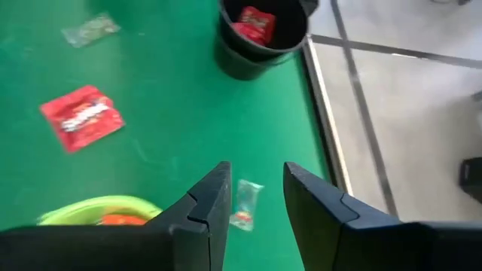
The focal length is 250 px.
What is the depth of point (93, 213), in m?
0.231
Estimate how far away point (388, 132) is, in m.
1.717
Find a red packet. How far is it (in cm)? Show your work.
Pixel: (84, 117)
Edges: (70, 93), (94, 140)
Apparent size = √((94 - 70)² + (140 - 93)²) = 53 px
Physical size ≈ 7.3 cm
Distance = focal length × physical size / apparent size = 250 × 7.3 / 53 = 34.4 cm
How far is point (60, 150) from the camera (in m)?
0.319
